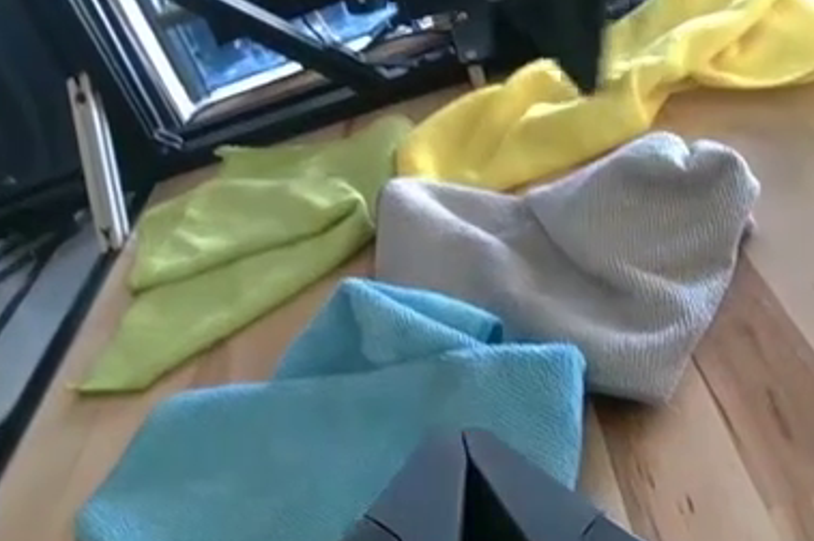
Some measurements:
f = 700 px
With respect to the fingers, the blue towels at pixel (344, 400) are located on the left.
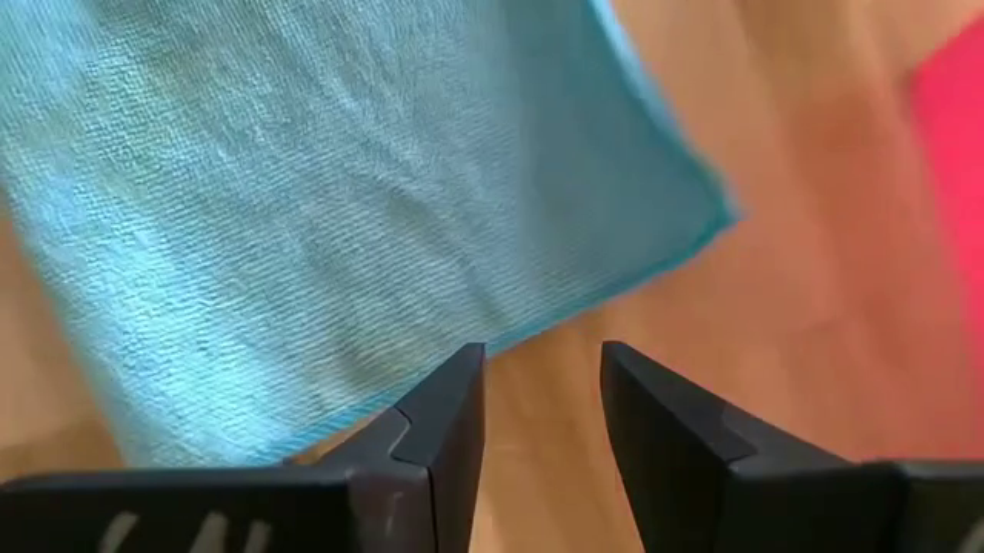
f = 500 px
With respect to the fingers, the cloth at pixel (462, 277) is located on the left.
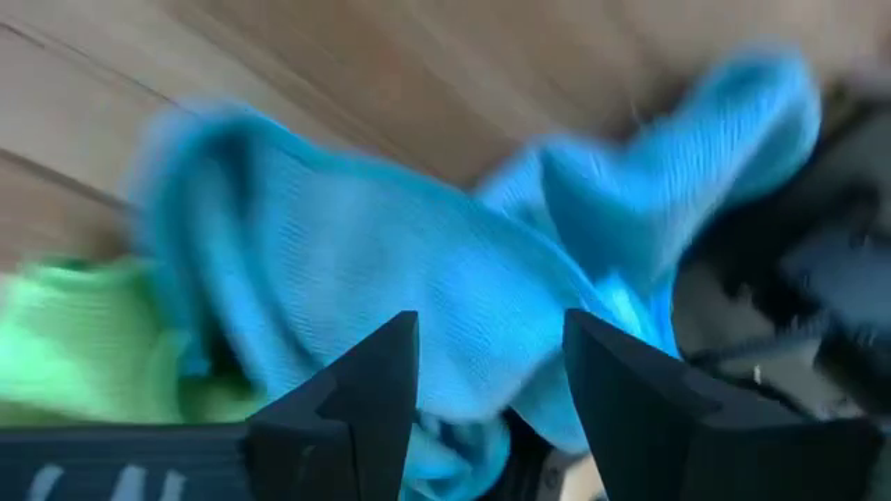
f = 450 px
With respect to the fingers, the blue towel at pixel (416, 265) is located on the left.
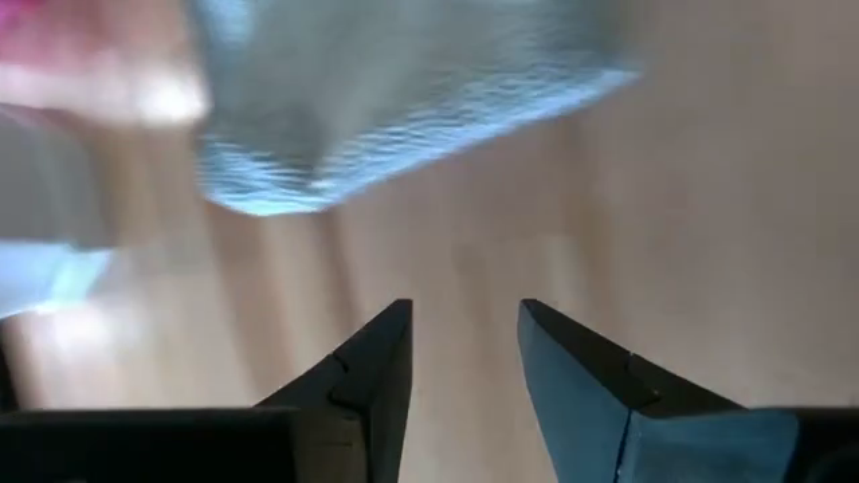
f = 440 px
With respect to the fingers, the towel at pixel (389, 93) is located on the left.
